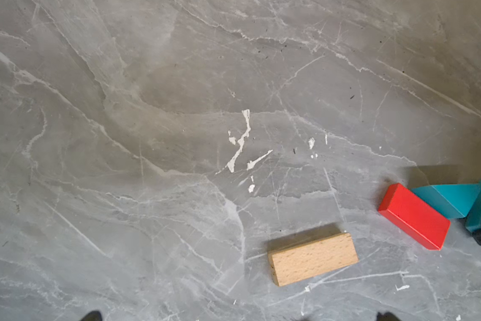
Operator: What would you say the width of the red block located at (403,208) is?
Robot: approximately 1.3 inches
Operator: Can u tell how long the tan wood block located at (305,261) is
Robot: approximately 3.0 inches
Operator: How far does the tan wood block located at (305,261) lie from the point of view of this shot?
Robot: approximately 9.3 inches
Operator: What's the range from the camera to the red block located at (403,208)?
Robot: approximately 10.3 inches
